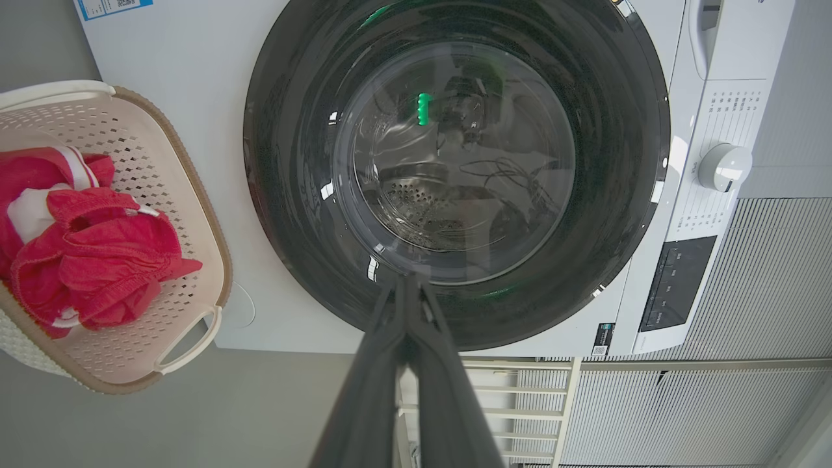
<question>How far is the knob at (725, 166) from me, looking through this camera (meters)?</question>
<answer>0.326 meters</answer>
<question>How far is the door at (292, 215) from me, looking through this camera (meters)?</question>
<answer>0.389 meters</answer>
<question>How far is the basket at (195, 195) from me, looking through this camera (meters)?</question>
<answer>0.407 meters</answer>
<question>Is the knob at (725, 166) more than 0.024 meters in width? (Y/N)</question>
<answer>Y</answer>
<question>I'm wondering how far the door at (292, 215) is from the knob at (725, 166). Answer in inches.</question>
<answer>19.1 inches</answer>
